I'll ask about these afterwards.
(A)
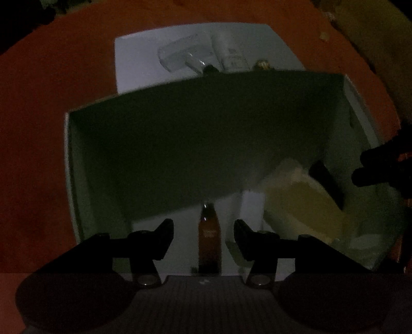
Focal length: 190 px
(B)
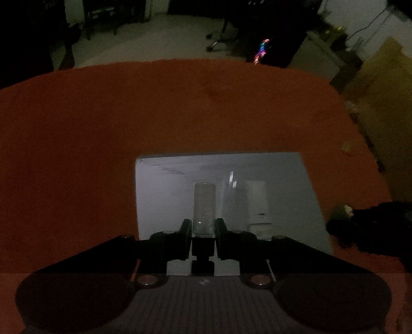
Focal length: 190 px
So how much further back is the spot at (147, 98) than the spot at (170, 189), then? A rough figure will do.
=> 135 mm
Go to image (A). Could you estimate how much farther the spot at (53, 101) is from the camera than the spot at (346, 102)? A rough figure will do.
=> 42 mm
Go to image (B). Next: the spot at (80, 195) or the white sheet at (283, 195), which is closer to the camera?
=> the spot at (80, 195)
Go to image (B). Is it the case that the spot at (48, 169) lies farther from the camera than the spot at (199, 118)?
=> no
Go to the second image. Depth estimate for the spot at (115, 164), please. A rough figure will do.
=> 451 mm
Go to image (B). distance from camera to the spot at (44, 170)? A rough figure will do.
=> 376 mm
